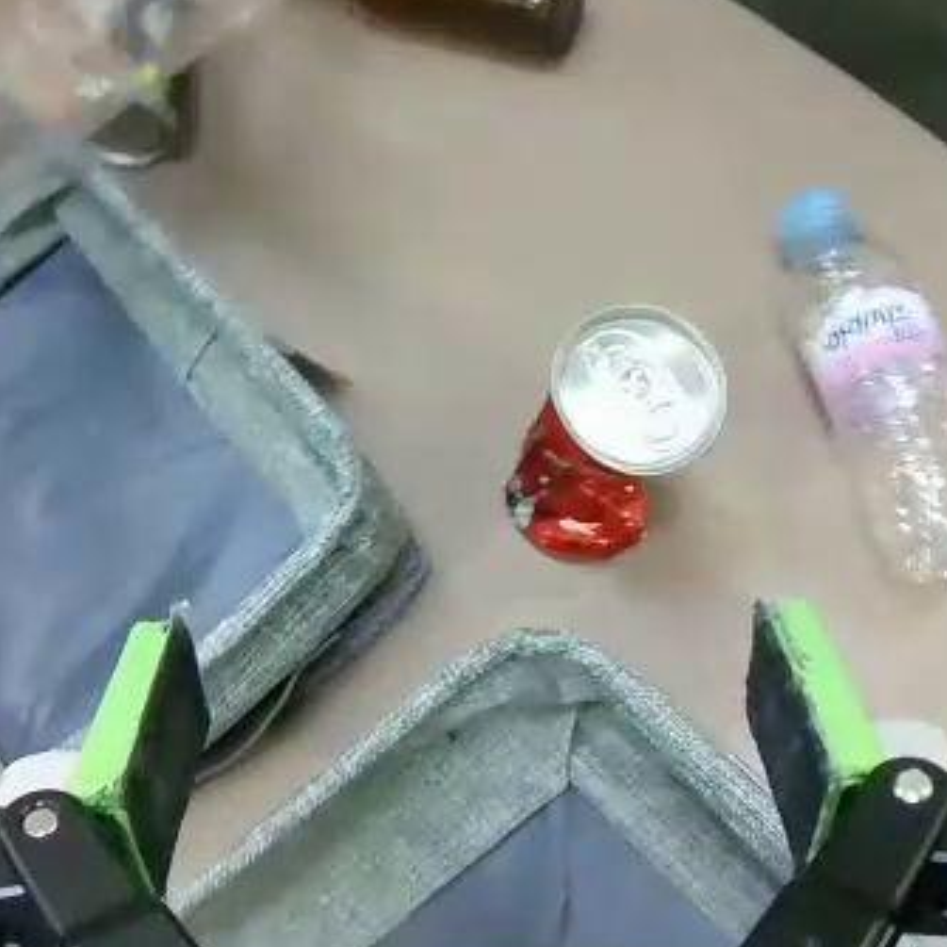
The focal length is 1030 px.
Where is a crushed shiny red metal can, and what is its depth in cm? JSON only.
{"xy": [634, 408], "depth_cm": 29.2}
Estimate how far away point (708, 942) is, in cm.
30.8
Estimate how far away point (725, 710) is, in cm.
35.5
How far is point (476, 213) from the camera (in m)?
0.48
